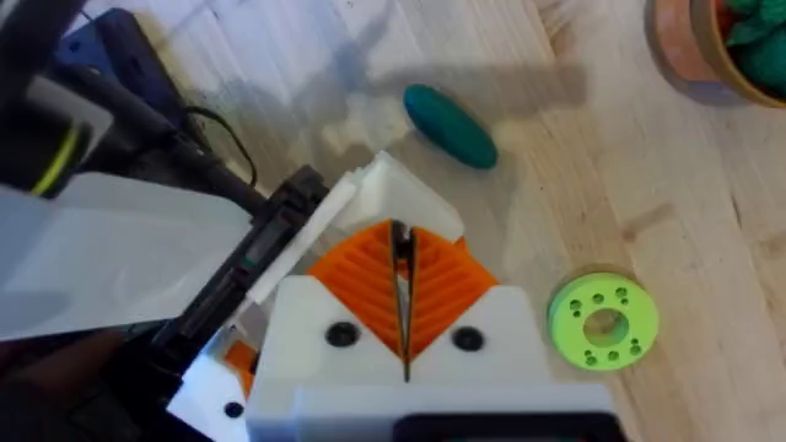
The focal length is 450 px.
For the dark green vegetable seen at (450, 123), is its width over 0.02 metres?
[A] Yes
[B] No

A

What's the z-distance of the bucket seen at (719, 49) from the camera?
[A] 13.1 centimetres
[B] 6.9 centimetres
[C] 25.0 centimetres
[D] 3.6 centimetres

C

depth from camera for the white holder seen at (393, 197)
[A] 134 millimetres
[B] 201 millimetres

B

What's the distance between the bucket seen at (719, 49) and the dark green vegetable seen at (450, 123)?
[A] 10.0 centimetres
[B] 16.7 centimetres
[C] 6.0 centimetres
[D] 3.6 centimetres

B

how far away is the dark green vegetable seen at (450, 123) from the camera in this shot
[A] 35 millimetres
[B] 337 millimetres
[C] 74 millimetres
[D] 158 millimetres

B

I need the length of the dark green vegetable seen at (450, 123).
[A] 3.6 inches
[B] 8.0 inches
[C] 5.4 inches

A

